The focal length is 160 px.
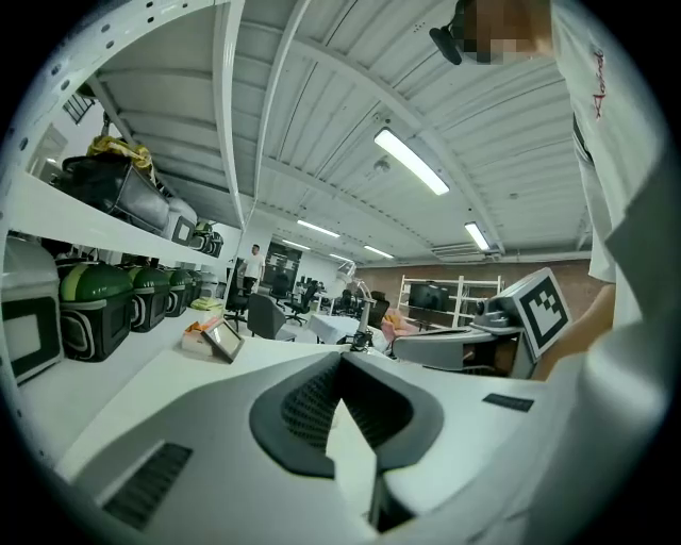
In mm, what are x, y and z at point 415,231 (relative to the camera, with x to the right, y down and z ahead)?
(1937, -995, 3810)

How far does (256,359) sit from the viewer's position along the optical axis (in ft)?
1.316

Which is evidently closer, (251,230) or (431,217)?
(431,217)

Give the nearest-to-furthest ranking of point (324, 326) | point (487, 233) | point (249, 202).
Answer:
point (324, 326), point (487, 233), point (249, 202)

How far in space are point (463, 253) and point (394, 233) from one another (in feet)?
6.548

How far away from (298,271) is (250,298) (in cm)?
309.7

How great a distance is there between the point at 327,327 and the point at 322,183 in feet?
8.021

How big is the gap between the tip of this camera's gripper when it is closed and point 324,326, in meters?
1.586

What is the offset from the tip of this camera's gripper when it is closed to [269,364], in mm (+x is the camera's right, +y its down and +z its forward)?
(-207, 216, 288)

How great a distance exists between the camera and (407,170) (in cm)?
204.2

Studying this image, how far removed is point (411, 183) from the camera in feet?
7.488

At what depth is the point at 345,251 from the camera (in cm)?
481.6

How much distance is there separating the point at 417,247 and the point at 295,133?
4292 millimetres

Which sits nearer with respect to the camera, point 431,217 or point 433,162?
point 433,162

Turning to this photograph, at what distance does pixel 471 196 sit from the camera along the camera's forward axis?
1.792 metres

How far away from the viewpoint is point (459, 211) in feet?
8.260

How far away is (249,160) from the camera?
102.5 cm

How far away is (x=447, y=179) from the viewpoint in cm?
192.6

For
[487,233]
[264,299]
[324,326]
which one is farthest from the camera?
[487,233]

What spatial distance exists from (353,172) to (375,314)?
2.437 meters

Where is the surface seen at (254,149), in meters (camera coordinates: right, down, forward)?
(-0.604, -0.864, 0.907)

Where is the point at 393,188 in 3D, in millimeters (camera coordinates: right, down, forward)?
(929, -1416, 2532)

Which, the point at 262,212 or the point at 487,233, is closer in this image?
the point at 487,233

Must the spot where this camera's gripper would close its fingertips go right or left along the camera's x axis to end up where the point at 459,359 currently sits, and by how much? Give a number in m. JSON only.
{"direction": "right", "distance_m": 0.105}

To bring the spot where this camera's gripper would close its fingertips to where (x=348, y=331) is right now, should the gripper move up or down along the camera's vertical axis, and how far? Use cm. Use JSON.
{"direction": "down", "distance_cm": 51.9}

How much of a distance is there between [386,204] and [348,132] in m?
1.698

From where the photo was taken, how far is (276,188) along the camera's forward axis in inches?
127.57
